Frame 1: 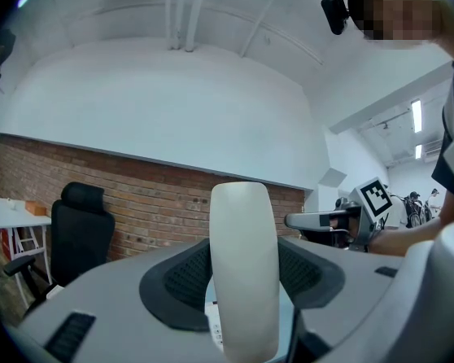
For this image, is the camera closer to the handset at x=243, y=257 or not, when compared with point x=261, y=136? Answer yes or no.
Yes
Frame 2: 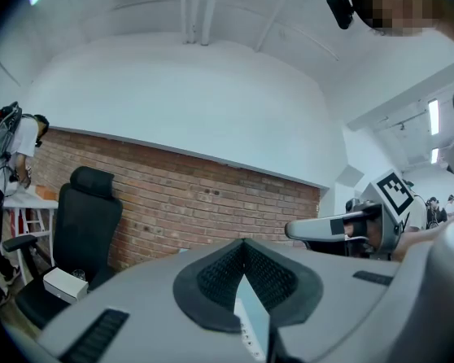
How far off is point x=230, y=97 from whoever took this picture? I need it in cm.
91.2 cm
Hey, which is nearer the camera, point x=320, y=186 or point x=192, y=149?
Point x=192, y=149
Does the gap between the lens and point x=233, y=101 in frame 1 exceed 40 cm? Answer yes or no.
Yes
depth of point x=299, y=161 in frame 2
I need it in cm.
94.2 cm
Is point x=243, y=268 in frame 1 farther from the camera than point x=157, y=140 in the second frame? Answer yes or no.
No
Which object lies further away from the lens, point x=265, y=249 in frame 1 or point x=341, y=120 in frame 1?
Point x=341, y=120 in frame 1
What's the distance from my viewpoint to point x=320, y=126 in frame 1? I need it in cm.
107.5 cm
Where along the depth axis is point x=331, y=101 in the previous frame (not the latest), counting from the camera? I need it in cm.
101.0 cm
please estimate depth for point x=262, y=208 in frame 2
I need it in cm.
97.1 cm
